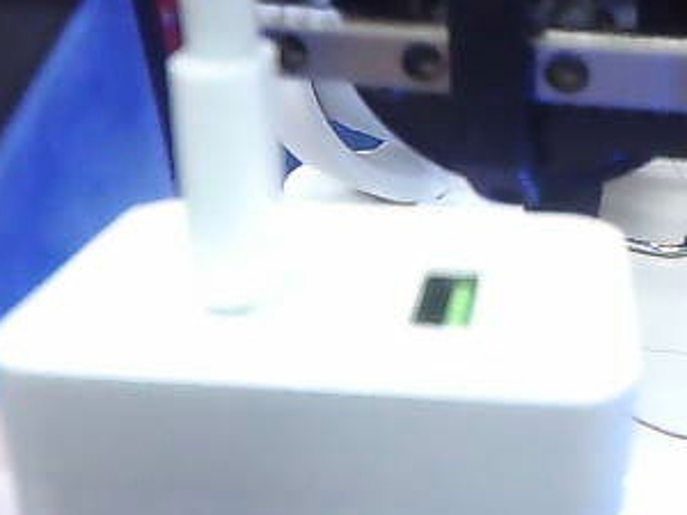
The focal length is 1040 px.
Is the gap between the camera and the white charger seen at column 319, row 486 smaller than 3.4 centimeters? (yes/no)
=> No.
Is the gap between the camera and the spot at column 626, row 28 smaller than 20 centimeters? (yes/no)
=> Yes.
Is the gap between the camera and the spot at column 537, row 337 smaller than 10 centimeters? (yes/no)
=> Yes.
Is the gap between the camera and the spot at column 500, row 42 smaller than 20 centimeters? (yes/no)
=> Yes.
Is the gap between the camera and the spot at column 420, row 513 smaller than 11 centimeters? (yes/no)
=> Yes.
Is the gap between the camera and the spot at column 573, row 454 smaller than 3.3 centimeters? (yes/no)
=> No.
